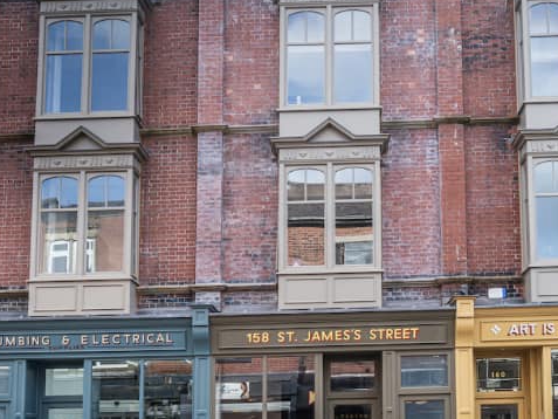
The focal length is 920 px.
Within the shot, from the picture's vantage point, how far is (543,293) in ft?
53.1

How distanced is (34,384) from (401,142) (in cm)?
828

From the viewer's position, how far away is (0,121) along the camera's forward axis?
18185mm

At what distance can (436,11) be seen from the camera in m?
17.6

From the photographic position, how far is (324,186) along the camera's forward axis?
17.1m

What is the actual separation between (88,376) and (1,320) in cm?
188

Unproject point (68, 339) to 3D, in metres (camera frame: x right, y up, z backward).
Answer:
(-3.86, -2.39, -16.88)

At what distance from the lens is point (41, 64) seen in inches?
705

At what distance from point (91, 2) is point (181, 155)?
3383 millimetres

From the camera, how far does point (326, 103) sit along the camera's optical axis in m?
17.3

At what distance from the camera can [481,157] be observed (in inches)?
680

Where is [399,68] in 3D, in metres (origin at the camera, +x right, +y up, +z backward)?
(2.30, 2.68, -17.63)

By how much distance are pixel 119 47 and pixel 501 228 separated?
8.01 metres

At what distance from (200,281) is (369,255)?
124 inches

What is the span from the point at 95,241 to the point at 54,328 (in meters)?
1.77

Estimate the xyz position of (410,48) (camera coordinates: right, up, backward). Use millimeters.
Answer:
(2503, 3066, -17662)

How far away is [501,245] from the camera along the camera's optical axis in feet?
55.6

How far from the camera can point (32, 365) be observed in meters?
17.2
